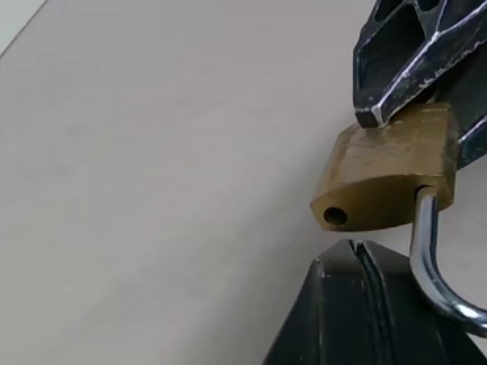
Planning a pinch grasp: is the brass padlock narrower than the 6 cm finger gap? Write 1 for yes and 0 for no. 1
